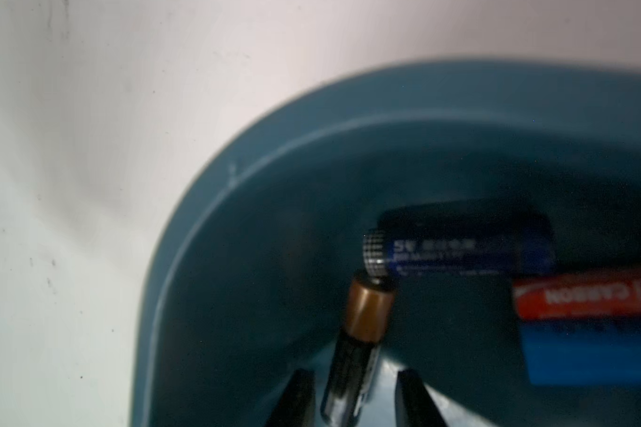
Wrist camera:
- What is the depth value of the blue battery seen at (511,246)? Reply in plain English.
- Seen from the camera, the blue battery seen at (511,246) lies at a depth of 0.076 m.
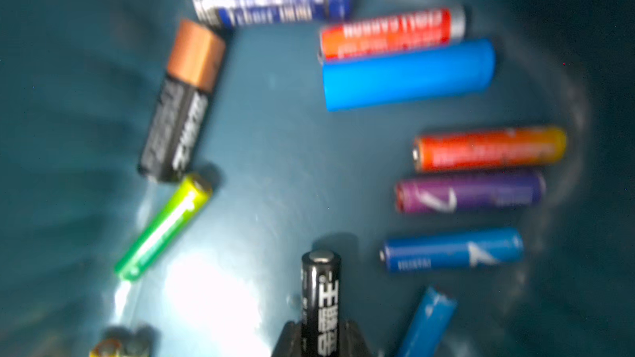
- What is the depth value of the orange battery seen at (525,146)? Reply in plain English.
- Seen from the camera, the orange battery seen at (525,146) lies at a depth of 0.079 m.
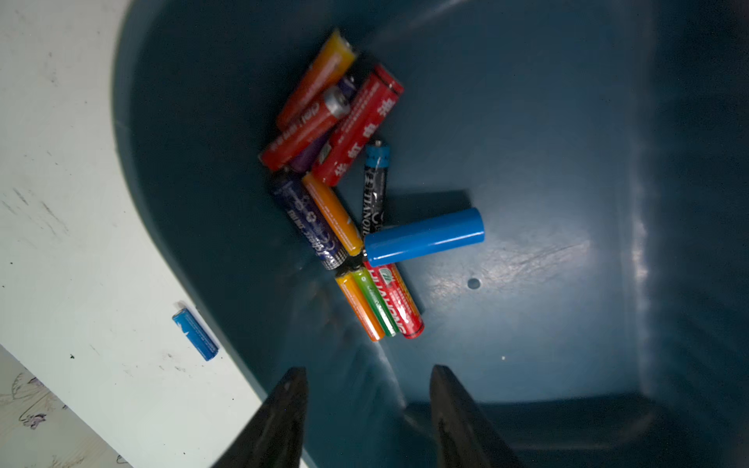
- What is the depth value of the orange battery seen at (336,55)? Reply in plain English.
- Seen from the camera, the orange battery seen at (336,55) lies at a depth of 0.089 m.
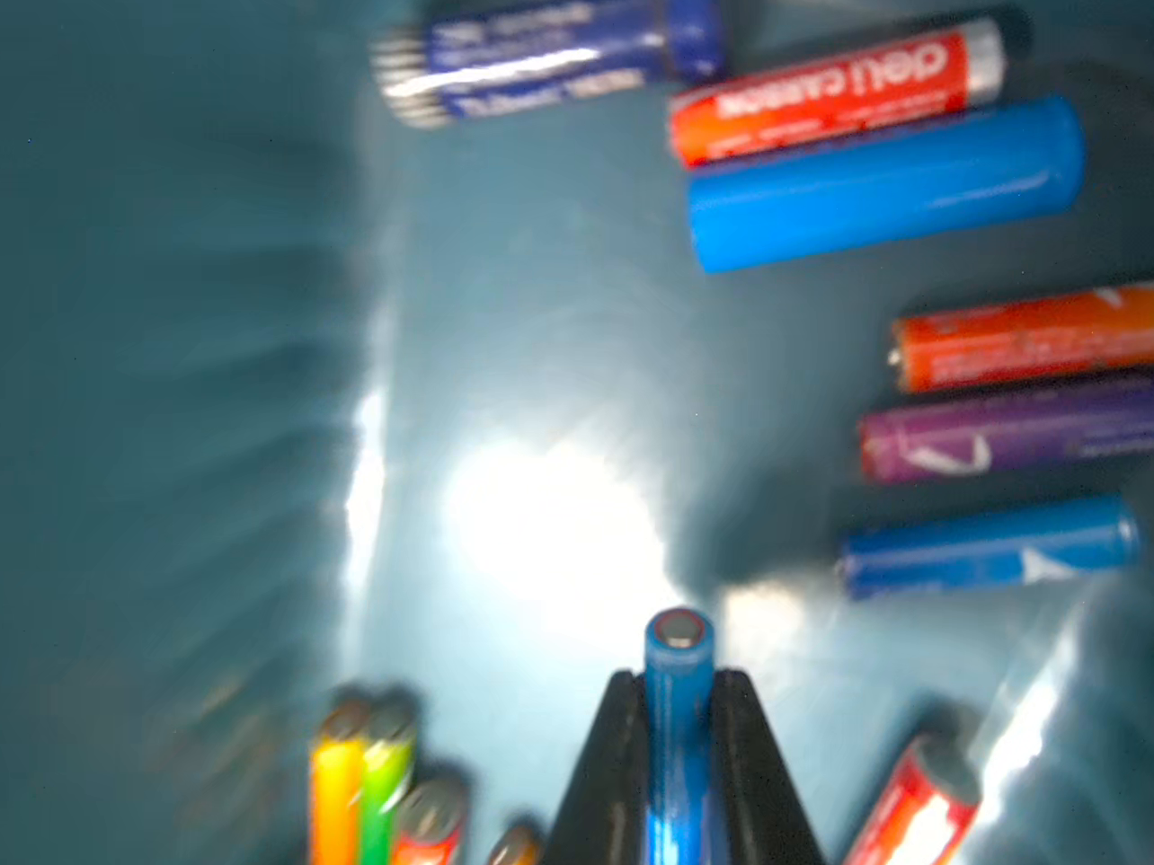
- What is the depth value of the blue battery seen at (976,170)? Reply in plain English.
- Seen from the camera, the blue battery seen at (976,170) lies at a depth of 0.077 m.
